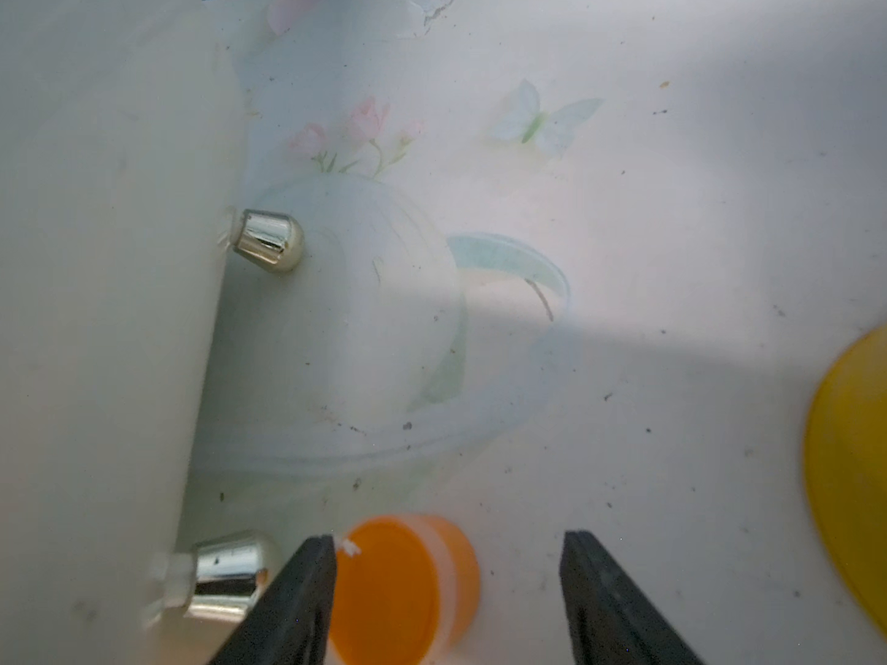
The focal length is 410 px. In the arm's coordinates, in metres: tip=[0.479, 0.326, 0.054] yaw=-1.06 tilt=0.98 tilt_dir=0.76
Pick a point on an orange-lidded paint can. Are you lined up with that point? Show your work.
Orange-lidded paint can: at (403, 590)
Where the gripper would land if lowered vertically: (474, 549)
Gap right in the image ≈ -0.010 m
Gap up in the image ≈ -0.007 m
Image right, in the arm's axes = (cos(yaw), sin(yaw)) = (cos(-1.06), sin(-1.06)) = (0.489, -0.872)
Image up, in the arm's axes = (-sin(yaw), cos(yaw)) = (0.872, 0.489)
Move = gap right × image right + gap up × image up = -0.010 × (0.489, -0.872) + (-0.007) × (0.872, 0.489) = (-0.011, 0.005) m
New position = tip + move = (0.479, 0.326) + (-0.011, 0.005) = (0.468, 0.331) m
Length of the move = √((-0.011)² + 0.005²) = 0.012 m
Lined up (within 0.02 m)? 0.012 < 0.02, so yes
